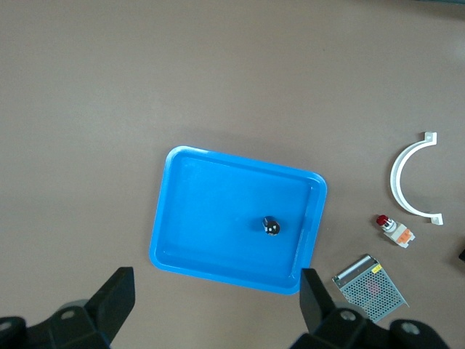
breadth of the blue tray (metres): 0.333
